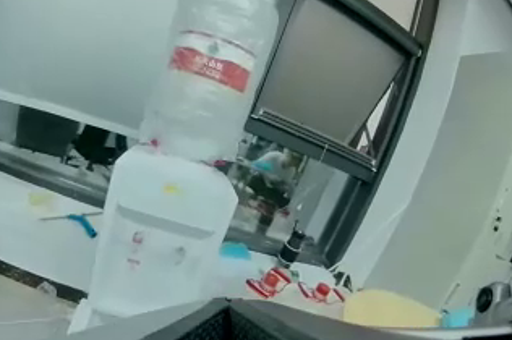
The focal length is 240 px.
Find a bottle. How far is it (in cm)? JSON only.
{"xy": [222, 26], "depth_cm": 49.6}
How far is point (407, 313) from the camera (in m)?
0.513
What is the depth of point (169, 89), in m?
0.542
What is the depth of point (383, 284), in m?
1.065
